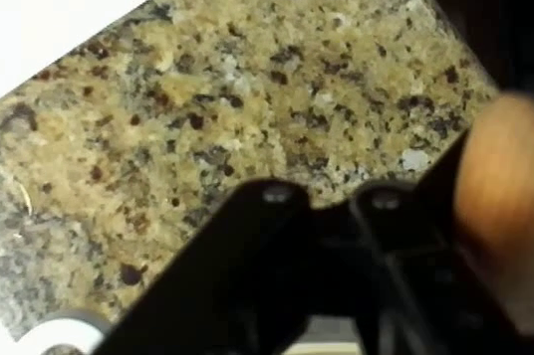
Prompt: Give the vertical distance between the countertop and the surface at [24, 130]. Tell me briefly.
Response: The surface at [24, 130] is 0 mm above the countertop.

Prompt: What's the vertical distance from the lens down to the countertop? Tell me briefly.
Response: The lens's height over the countertop is 338 mm.

